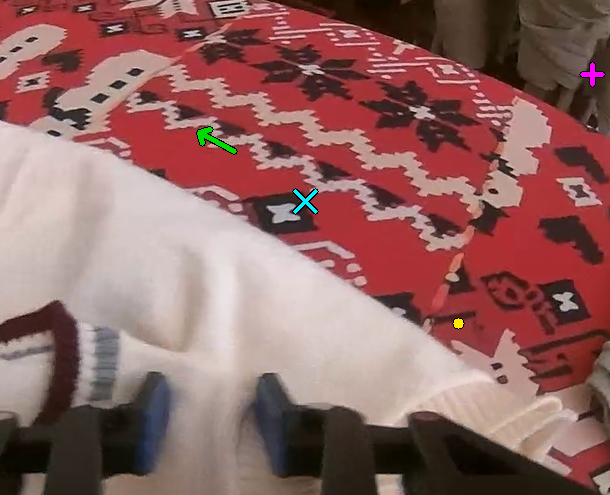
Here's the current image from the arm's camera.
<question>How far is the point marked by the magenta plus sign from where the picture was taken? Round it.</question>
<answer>Approximately 0.78 metres.</answer>
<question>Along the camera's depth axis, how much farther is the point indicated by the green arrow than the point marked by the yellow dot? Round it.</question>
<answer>Approximately 0.06 metres.</answer>
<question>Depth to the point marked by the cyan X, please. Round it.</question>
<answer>Approximately 0.24 metres.</answer>
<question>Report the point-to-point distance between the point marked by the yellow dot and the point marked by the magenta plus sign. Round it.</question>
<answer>Approximately 0.86 metres.</answer>
